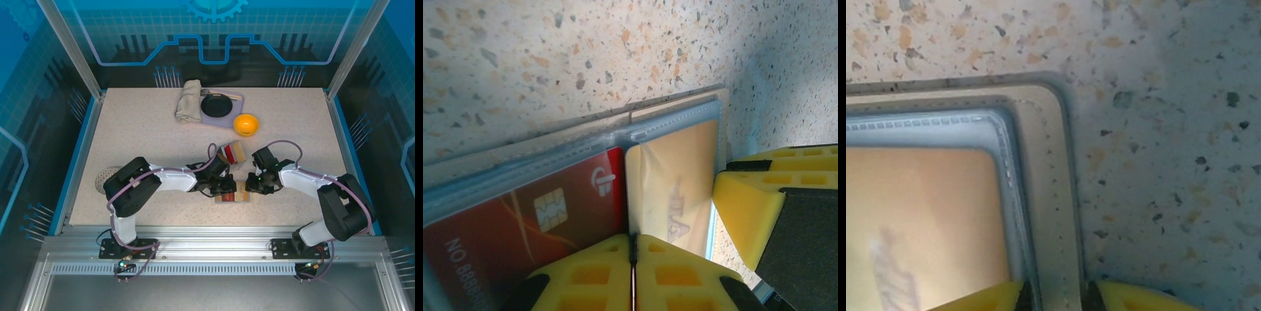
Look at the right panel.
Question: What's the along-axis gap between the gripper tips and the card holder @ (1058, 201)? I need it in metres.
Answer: 0.006

